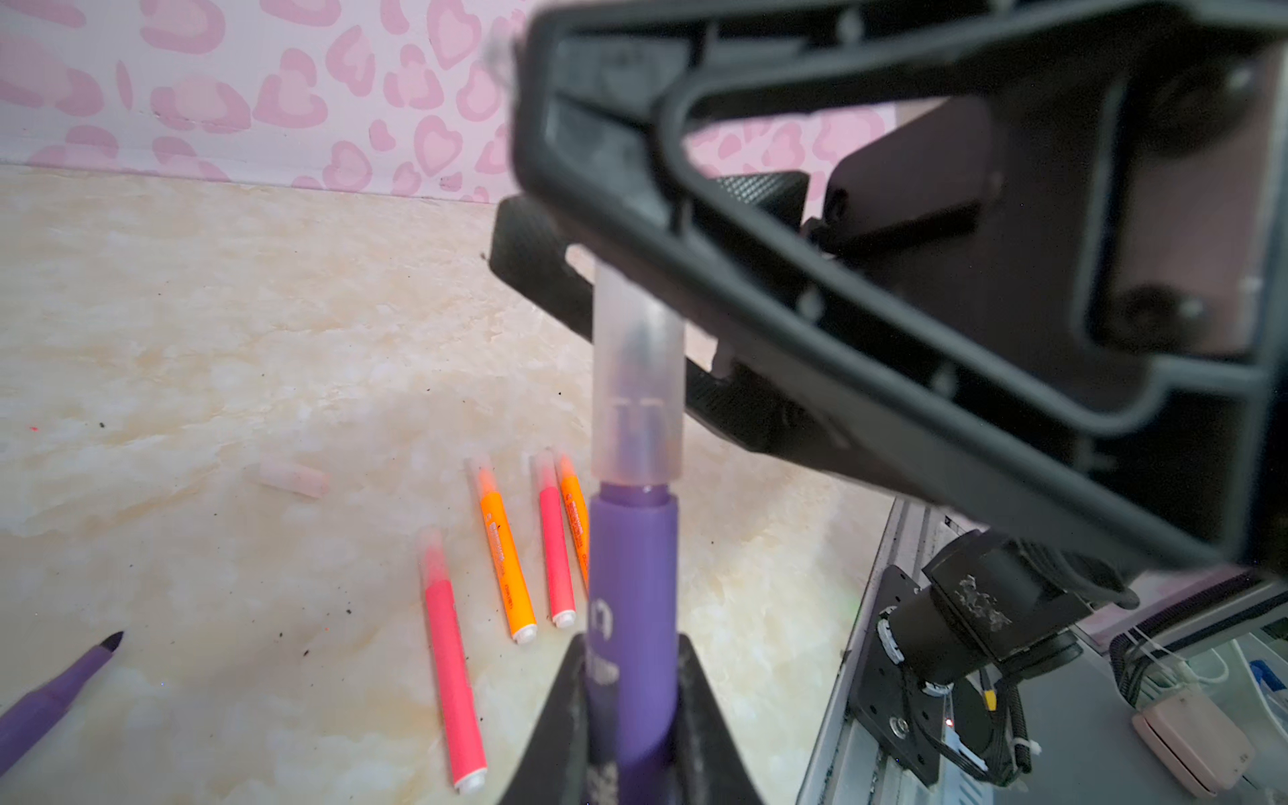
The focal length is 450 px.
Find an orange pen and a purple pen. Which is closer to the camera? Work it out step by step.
Orange pen: pixel (516, 602), depth: about 28.0 cm
Purple pen: pixel (632, 644), depth: about 6.5 cm
Compare the depths: 6.5 < 28.0
Answer: purple pen
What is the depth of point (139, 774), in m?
0.179
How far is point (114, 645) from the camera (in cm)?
19.5
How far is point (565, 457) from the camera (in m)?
0.389
